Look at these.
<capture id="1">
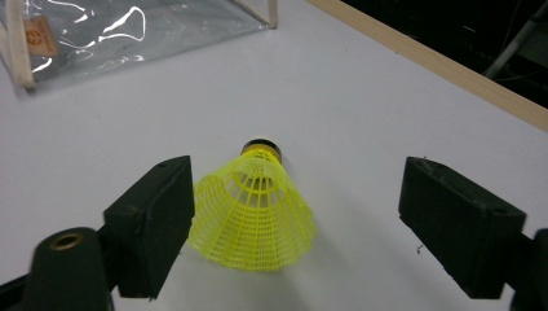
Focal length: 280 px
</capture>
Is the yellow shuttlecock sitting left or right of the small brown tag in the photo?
Right.
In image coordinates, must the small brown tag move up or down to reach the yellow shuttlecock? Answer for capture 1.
Down.
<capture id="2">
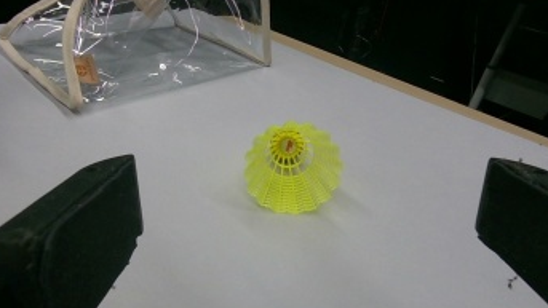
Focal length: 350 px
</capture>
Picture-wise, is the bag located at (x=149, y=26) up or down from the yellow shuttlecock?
Up.
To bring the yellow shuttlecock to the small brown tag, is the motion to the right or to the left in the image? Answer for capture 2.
Left.
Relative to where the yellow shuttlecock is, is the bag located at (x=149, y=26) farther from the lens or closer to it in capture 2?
Farther.
